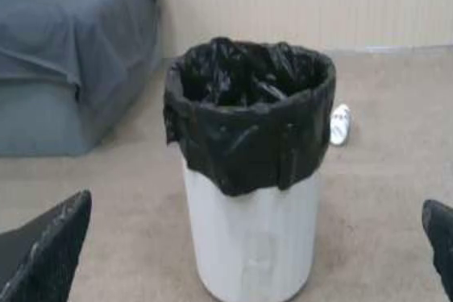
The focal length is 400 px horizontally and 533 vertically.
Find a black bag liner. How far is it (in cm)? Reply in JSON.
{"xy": [243, 138], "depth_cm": 47.1}
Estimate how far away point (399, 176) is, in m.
0.858
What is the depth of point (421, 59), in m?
1.434
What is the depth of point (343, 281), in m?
0.634
